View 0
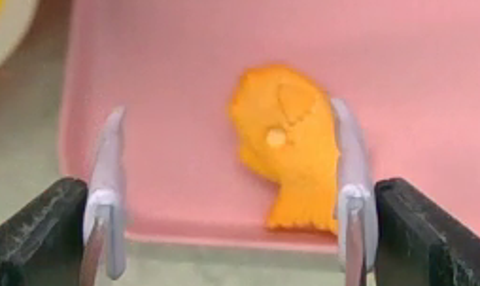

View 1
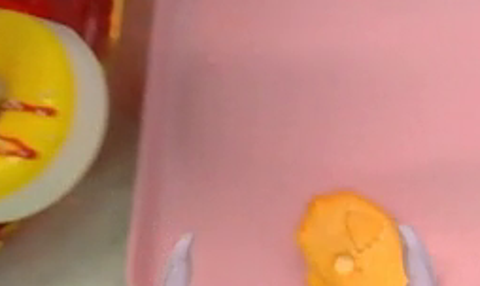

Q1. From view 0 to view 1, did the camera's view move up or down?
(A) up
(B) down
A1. A

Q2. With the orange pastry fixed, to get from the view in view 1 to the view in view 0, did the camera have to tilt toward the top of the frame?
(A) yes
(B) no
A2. B

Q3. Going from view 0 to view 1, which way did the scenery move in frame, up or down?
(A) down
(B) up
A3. A

